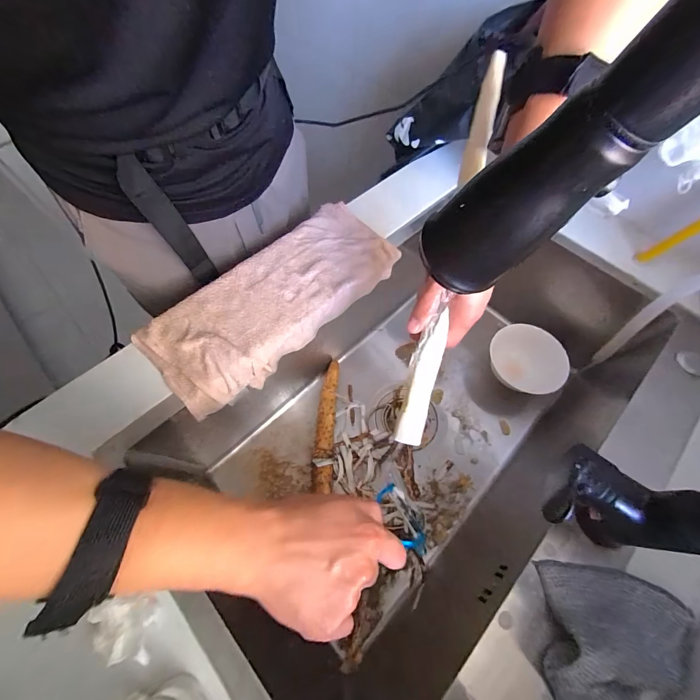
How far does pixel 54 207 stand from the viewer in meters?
1.636

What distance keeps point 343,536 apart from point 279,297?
0.959 feet

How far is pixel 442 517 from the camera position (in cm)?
46.1

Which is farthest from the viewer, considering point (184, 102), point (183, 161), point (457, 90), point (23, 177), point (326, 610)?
point (23, 177)

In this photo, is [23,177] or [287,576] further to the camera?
[23,177]

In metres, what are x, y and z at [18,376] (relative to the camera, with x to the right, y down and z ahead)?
(-1.091, 0.087, 1.022)

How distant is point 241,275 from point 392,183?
1.087ft

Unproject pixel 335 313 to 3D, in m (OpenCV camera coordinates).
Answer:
(-0.021, -0.053, 0.457)

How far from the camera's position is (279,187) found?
0.453 metres

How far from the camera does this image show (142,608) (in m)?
0.258

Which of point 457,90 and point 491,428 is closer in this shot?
point 457,90

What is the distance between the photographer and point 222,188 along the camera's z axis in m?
0.371

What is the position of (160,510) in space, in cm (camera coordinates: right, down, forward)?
(-11.6, 9.8, 19.1)

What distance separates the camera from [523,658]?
0.257m

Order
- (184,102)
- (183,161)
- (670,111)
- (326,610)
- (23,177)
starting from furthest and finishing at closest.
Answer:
1. (23,177)
2. (183,161)
3. (184,102)
4. (326,610)
5. (670,111)

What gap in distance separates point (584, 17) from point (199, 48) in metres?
0.255

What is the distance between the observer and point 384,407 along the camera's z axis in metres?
0.567

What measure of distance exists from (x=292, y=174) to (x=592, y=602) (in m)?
0.594

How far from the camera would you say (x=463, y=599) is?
40.9cm

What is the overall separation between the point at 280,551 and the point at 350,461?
0.296 meters

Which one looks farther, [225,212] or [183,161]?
[225,212]

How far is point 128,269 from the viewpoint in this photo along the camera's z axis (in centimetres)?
43.0

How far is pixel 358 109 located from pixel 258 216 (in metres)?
0.408
